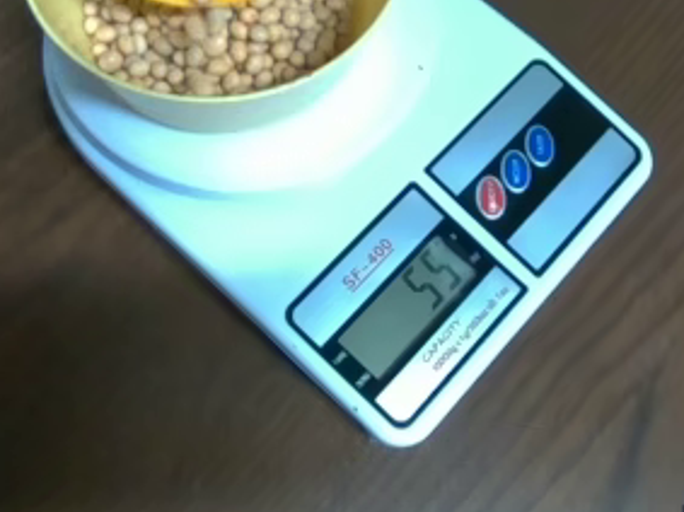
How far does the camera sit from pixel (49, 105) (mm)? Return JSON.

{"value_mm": 301}

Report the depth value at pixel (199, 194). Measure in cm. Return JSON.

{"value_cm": 26.8}

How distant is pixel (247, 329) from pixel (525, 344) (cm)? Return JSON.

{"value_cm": 9.9}

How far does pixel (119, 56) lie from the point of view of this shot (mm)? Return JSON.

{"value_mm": 256}

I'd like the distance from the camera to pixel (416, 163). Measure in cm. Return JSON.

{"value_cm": 28.2}

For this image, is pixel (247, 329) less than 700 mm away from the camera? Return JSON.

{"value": true}

